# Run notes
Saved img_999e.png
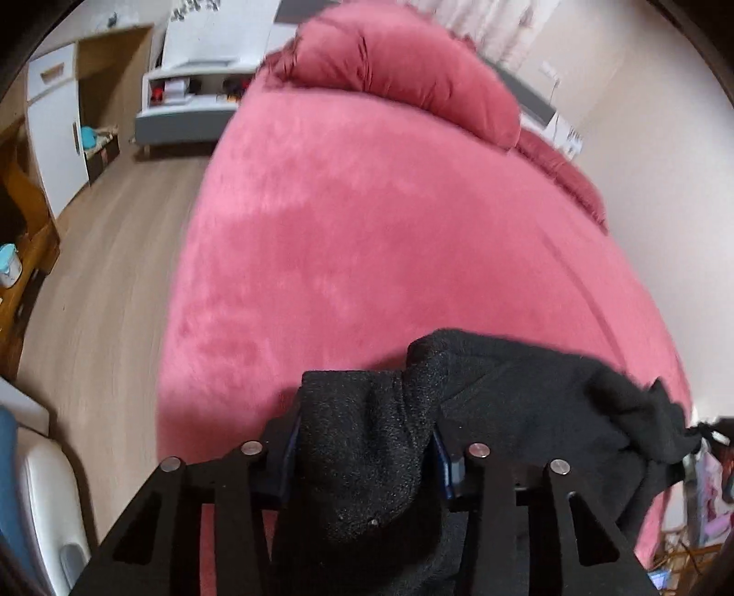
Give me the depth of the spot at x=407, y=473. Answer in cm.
8.5
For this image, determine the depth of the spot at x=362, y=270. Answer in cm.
22.2
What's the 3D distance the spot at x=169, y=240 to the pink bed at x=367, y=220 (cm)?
77.1
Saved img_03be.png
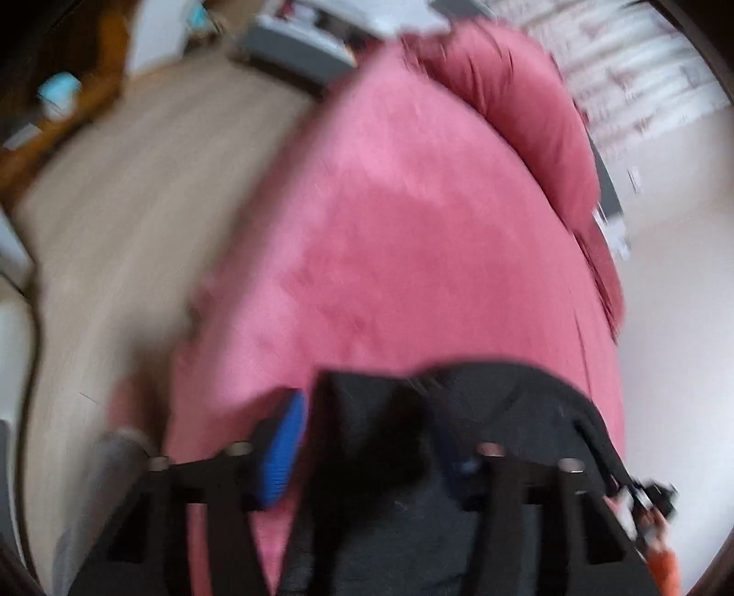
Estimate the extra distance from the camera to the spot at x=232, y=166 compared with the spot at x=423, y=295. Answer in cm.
46.6
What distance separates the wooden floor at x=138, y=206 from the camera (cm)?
46.8
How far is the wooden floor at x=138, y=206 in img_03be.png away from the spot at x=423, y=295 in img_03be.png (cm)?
68.5
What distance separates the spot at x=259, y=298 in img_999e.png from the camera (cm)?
18.5
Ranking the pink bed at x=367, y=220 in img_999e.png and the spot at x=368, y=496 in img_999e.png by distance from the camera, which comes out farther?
pink bed at x=367, y=220 in img_999e.png
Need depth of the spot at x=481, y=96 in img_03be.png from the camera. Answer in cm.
49.8
